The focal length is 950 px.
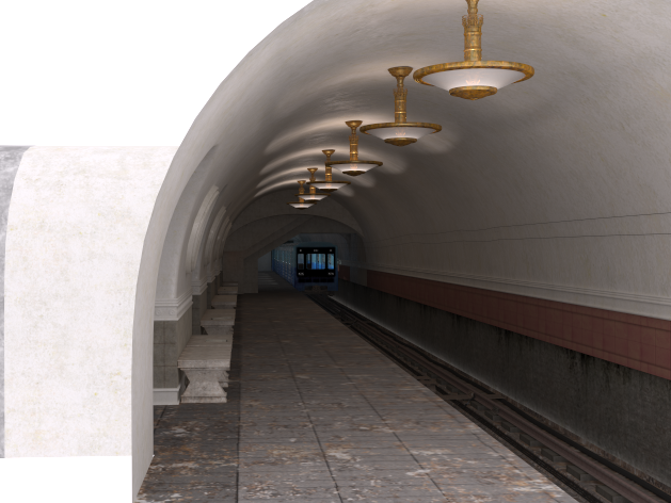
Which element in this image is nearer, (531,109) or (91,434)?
(91,434)

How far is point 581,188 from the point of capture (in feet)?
41.1

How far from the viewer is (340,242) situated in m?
44.9

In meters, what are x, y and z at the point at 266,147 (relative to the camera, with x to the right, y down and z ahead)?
(-1.16, -1.74, 15.81)

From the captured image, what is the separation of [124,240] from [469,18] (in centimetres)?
353

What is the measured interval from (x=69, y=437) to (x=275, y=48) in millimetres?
3774

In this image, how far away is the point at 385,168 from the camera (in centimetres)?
2229

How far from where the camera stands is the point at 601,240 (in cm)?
1261

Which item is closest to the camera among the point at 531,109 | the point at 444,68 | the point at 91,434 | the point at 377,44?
the point at 444,68

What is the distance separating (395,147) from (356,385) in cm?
761

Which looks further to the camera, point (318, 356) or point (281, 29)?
point (318, 356)

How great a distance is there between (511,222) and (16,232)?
10.0 m

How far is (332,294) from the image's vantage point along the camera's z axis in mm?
47170

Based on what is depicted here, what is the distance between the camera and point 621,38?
8.51 m

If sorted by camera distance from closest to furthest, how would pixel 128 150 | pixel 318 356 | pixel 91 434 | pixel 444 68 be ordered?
pixel 444 68 < pixel 91 434 < pixel 128 150 < pixel 318 356

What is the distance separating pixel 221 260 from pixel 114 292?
26705mm

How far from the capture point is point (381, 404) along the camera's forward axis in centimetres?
1093

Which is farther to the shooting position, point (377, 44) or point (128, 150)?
point (377, 44)

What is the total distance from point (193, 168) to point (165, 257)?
2.59 m

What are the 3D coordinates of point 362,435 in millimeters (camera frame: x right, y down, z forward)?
(255, 1771, 9131)

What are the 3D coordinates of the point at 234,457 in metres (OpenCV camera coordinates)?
(-0.87, 1.78, 8.14)

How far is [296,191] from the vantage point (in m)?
35.6

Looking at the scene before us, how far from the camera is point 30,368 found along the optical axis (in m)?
8.12
